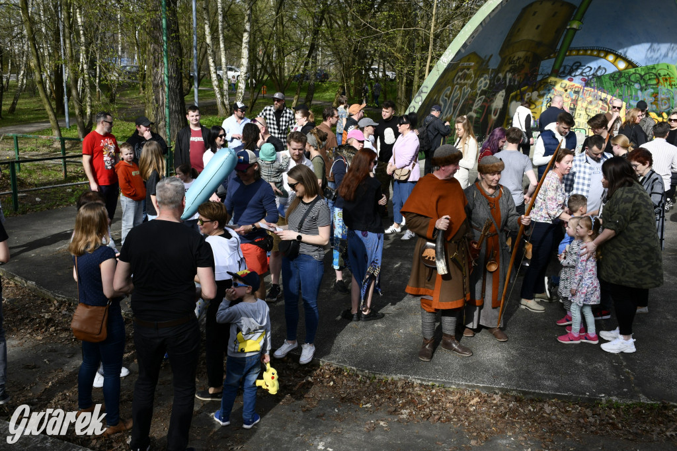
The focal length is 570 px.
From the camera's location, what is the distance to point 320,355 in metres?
5.38

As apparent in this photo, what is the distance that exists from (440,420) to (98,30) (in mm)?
17328

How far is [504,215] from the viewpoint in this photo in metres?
5.42

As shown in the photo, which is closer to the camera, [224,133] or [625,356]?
[625,356]

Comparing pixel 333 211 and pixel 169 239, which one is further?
pixel 333 211

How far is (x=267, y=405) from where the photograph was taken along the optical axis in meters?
4.71

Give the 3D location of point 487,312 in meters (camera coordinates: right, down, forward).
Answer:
(1.47, 0.86, 5.63)

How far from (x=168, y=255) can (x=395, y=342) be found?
286 cm

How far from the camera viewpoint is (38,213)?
35.3 ft

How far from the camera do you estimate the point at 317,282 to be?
5.15 meters

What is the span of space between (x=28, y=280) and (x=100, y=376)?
9.81ft

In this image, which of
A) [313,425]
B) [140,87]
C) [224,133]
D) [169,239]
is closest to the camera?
[169,239]

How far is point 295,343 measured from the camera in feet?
17.9

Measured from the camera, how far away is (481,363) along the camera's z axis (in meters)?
5.22

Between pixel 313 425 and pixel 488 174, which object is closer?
pixel 313 425

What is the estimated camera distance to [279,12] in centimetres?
2588

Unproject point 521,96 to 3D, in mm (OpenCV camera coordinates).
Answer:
(5417, -3811, 16891)

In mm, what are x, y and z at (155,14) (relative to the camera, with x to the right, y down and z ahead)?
(-3885, -4459, 12070)

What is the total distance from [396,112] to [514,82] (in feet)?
28.5

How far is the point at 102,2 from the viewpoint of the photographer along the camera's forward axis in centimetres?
1327

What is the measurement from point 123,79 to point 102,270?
1509cm

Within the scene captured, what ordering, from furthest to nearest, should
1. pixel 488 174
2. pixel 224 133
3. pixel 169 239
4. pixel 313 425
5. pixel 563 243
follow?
pixel 224 133 > pixel 563 243 > pixel 488 174 > pixel 313 425 > pixel 169 239

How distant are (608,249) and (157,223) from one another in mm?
4084
